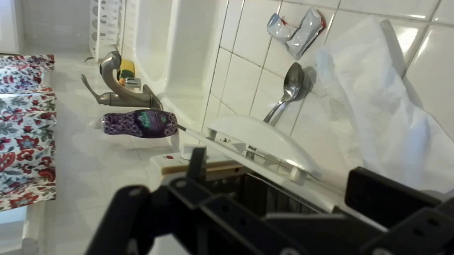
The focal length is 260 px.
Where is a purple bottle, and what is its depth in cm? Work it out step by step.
Location: (142, 123)
Edge pixels: (90, 123), (176, 123)
Size in the image = 176 - 90 = 86 px
Physical size ~ 23.9 cm
Depth = focal length * physical size / size in the image = 260 * 23.9 / 86 = 72.3 cm
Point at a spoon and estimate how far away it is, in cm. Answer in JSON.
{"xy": [293, 79], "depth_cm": 38.8}
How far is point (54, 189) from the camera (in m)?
0.504
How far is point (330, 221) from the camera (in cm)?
9.4
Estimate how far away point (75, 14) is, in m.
1.749
